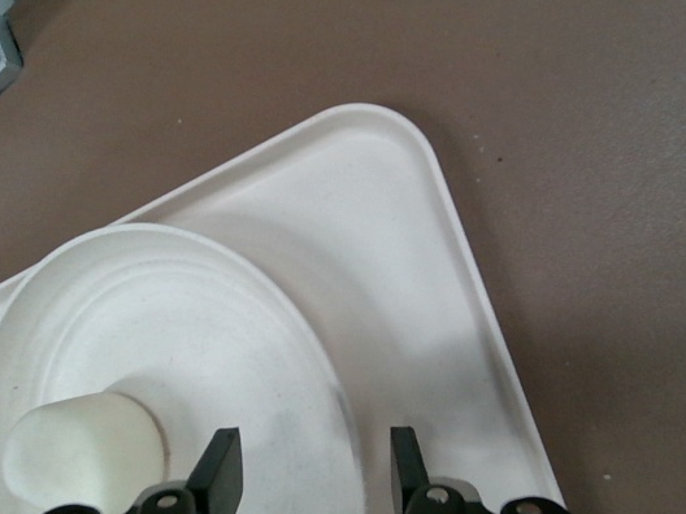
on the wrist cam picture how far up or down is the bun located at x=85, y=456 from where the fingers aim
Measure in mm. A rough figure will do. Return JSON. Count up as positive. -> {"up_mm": -11}
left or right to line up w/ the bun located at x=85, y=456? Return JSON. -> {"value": "left"}
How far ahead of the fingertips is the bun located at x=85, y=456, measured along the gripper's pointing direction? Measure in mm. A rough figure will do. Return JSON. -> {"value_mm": 19}
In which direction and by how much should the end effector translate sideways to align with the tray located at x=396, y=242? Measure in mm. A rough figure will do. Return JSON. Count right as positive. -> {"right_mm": 29}
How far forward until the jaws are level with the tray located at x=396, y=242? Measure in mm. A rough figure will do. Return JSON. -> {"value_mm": 28}
